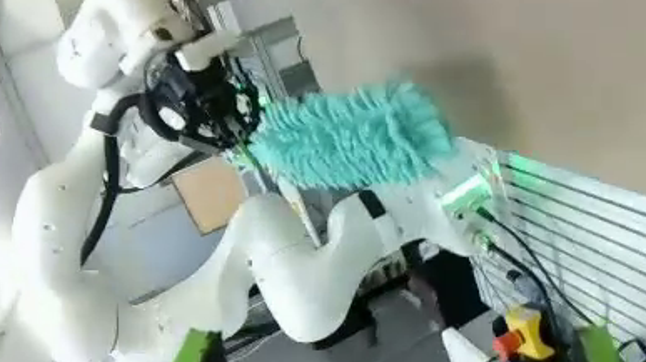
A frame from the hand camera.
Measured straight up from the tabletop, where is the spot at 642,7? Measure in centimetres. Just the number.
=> 0
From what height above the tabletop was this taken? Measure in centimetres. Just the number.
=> 28
